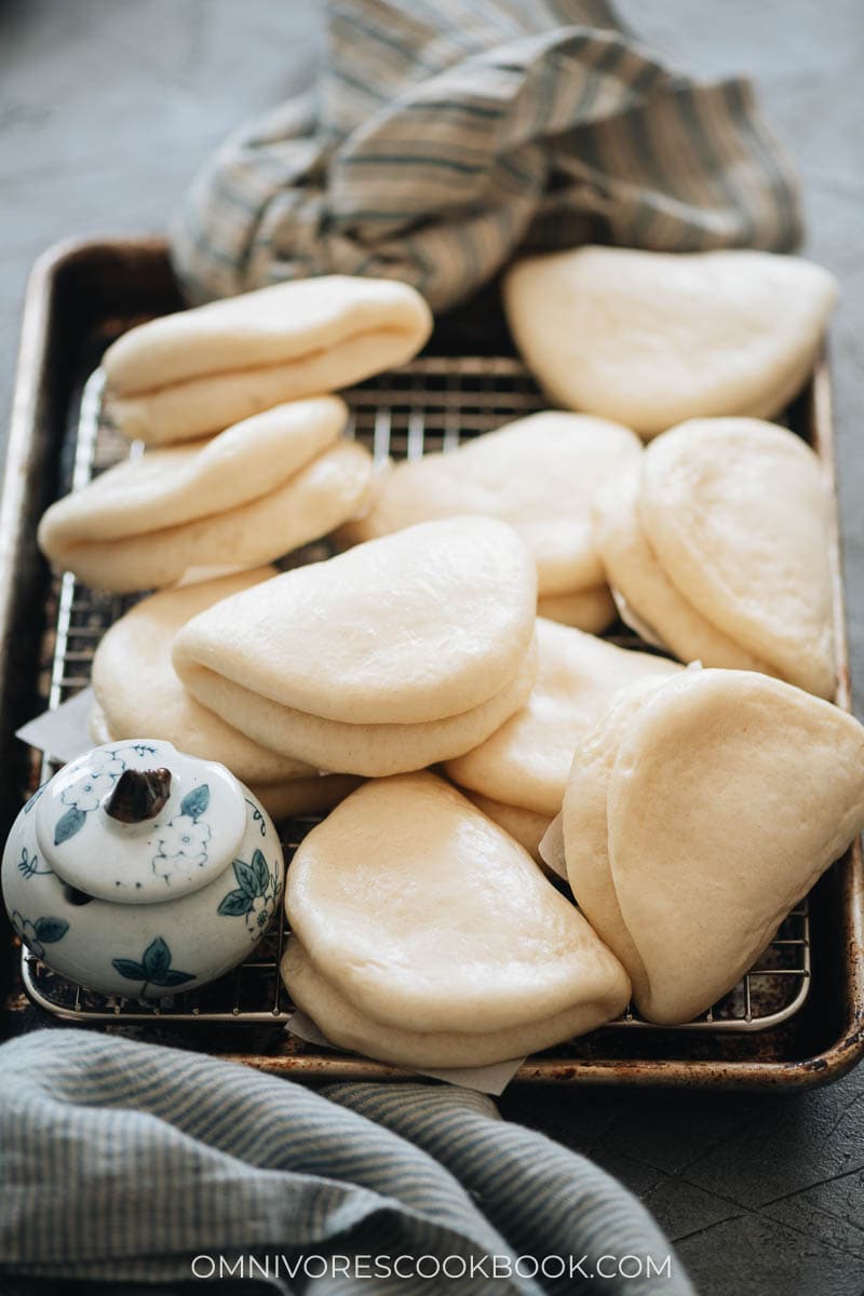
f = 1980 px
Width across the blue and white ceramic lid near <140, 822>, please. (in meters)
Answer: About 0.055 m across.
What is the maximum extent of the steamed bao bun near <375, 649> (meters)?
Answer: It comes to about 0.102 m.
